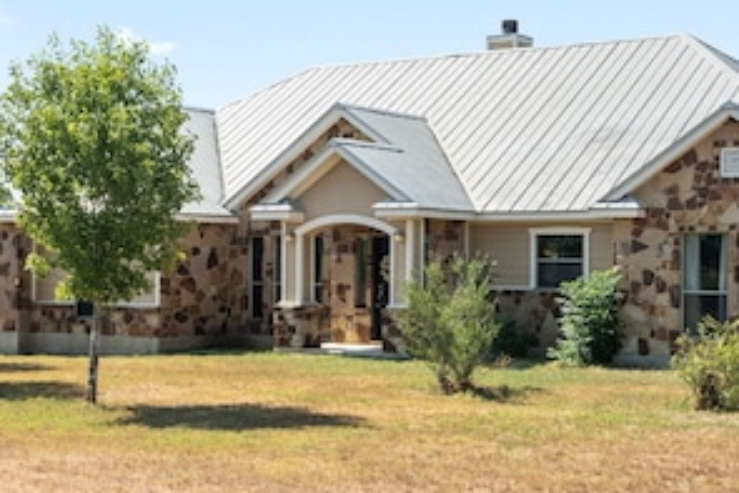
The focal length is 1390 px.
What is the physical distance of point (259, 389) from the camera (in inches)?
844

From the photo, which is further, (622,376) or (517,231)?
(517,231)

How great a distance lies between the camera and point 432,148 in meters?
30.1

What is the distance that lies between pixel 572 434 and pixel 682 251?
9.91 meters

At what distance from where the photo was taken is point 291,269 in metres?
28.6

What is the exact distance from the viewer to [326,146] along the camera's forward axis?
28.0 metres

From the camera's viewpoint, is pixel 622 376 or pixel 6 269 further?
pixel 6 269

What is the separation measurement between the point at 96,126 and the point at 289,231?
10410 millimetres

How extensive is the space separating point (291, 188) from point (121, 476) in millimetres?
15528

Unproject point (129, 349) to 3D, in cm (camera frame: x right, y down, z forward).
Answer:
(-500, 214, 2929)

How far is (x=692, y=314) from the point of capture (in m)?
24.9

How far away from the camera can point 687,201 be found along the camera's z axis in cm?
2475

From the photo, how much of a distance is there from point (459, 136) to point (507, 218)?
13.5ft

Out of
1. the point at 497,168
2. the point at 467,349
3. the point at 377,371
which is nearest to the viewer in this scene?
the point at 467,349

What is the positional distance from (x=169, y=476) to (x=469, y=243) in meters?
15.7

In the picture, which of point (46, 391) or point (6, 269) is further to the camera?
point (6, 269)

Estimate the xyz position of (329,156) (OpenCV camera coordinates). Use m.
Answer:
(-0.79, -1.78, 27.58)

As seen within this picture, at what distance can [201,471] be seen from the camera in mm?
13349

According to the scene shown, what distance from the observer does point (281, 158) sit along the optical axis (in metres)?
29.1

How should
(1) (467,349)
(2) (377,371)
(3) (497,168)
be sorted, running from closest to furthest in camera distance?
1. (1) (467,349)
2. (2) (377,371)
3. (3) (497,168)

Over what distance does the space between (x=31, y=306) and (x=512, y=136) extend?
10998 millimetres

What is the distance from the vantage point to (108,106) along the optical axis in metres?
18.4

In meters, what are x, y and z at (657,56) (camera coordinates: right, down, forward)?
(6.48, -4.28, 31.14)
